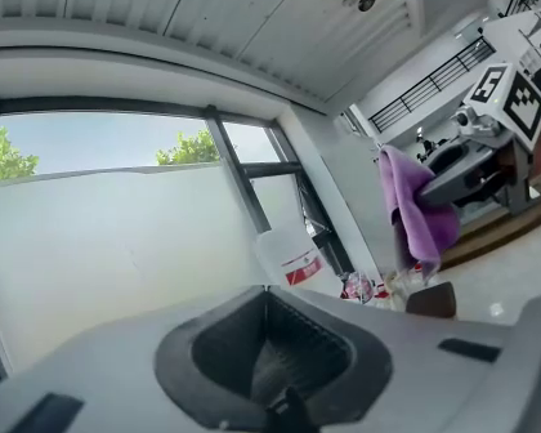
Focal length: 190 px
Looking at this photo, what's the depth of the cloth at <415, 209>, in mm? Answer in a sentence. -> From the viewpoint of this photo, the cloth at <415, 209> is 190 millimeters away.
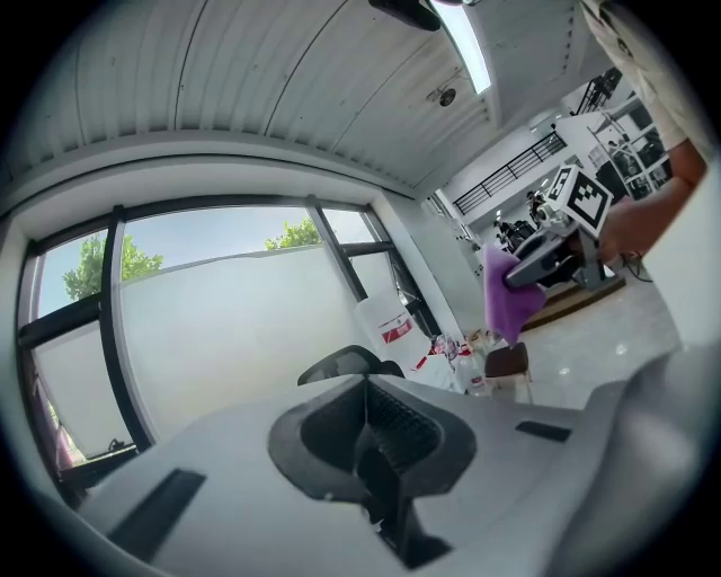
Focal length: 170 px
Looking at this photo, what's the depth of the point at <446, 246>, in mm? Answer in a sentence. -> From the viewpoint of this photo, the point at <446, 246> is 1750 millimeters away.
